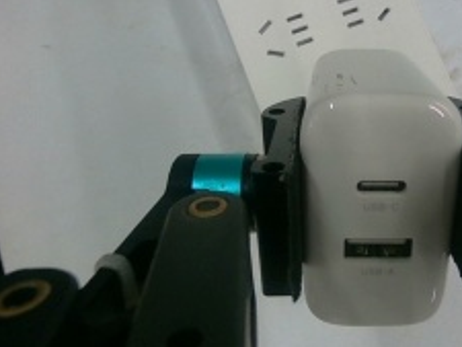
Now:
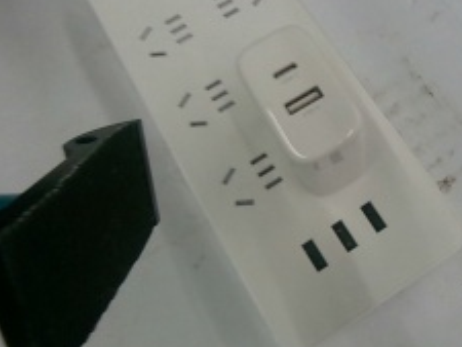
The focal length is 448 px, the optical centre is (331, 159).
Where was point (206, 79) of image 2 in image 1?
[288, 10]
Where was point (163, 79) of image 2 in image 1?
[246, 0]
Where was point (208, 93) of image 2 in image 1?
[289, 25]
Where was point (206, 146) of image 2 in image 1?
[280, 77]
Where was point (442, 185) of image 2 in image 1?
out of view
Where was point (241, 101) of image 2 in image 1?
[319, 39]
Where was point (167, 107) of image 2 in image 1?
[247, 30]
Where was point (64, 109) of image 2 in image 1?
[133, 7]
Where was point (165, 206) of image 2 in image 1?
[223, 123]
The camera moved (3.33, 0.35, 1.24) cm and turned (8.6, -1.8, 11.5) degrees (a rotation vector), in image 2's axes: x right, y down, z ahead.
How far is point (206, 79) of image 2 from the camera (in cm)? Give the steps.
In image 1: (288, 10)
Lens distortion: small
Without the rotation = (288, 10) rotated by (-8.6, 1.8, -11.5) degrees = (282, 91)
Shift in x = 282 − 206 = 76 px
Pixels from centre = 282 − 331 = -49 px
Depth = (focal length × move right − pixels from centre × move ahead) ÷ shift = (448 × 3.33 − (-49) × 1.24) ÷ 76 = (1491.84 − (-60.76)) ÷ 76 = 1552.6 ÷ 76 = 20.4 cm
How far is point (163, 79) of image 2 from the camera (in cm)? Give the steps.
In image 1: (246, 0)
Lens distortion: small
Without the rotation = (246, 0) rotated by (-8.6, 1.8, -11.5) degrees = (241, 90)
Shift in x = 241 − 163 = 78 px
Pixels from centre = 241 − 331 = -90 px
Depth = (focal length × move right − pixels from centre × move ahead) ÷ shift = (448 × 3.33 − (-90) × 1.24) ÷ 78 = (1491.84 − (-111.6)) ÷ 78 = 1603.44 ÷ 78 = 20.6 cm
